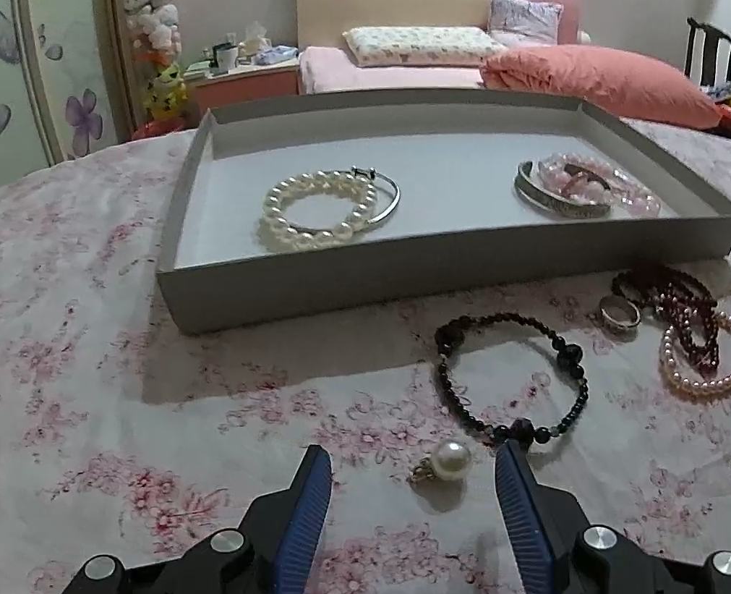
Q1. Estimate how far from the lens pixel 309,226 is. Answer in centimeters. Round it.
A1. 23 centimeters

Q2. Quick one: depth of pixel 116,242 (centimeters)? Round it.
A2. 24 centimeters

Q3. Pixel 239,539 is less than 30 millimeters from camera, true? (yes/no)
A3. no

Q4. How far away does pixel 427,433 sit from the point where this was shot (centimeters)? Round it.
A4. 14 centimeters

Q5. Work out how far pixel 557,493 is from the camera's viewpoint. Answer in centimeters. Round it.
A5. 8 centimeters

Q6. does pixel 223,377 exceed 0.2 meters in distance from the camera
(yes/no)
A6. no

